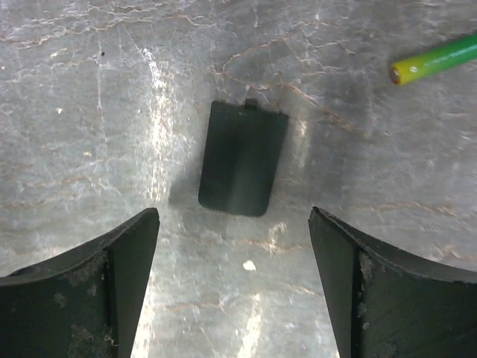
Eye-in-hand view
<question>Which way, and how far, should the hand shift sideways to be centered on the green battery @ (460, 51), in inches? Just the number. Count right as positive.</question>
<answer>+3.8</answer>
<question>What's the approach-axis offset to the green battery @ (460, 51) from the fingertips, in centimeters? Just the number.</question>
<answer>3.7</answer>
